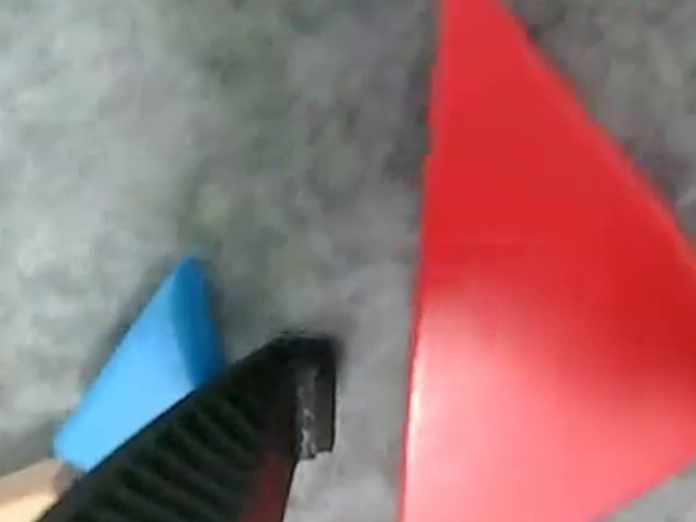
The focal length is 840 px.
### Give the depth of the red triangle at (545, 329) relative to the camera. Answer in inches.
4.2 inches

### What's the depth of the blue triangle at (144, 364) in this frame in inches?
4.4 inches

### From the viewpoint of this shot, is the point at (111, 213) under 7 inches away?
Yes

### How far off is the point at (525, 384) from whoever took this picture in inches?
4.3 inches

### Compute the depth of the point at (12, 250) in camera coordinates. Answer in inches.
4.7 inches

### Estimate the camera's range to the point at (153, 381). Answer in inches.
4.4 inches

